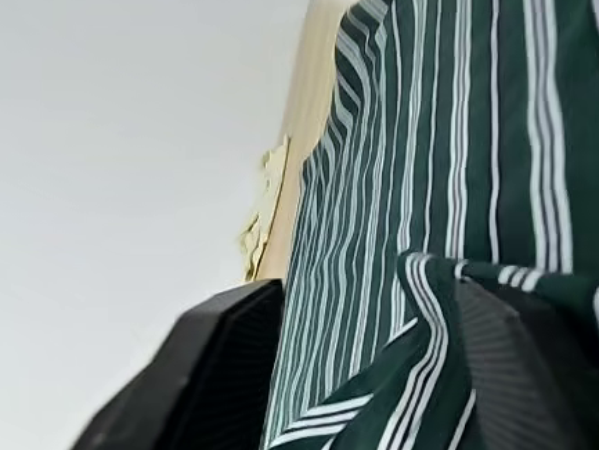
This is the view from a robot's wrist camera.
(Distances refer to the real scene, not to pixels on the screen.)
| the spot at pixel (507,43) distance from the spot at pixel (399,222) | 0.082 metres. |
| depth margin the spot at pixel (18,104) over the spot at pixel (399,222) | 0.531 metres. |
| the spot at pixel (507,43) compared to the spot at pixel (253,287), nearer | The spot at pixel (253,287). |
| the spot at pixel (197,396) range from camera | 0.063 metres. |
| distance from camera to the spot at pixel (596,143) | 0.089 metres. |
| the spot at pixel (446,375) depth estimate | 0.106 metres. |
